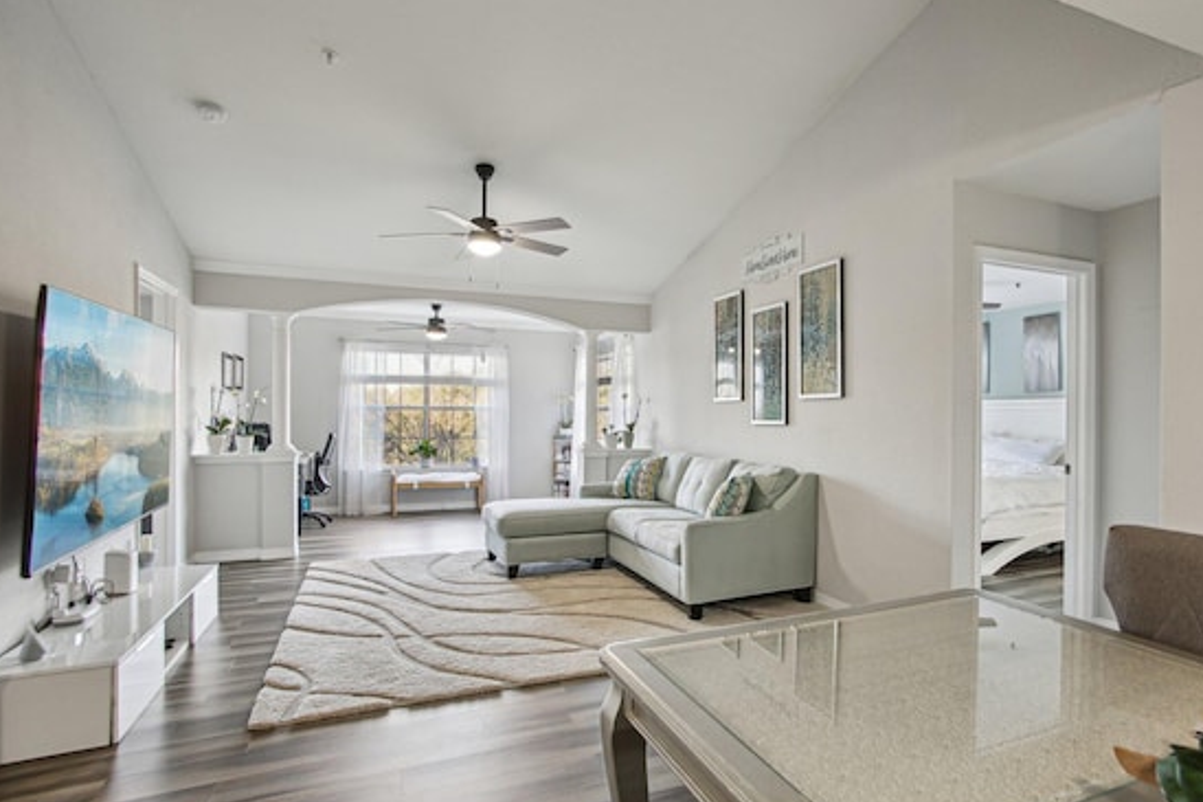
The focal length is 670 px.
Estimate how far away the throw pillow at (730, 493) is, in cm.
423.0
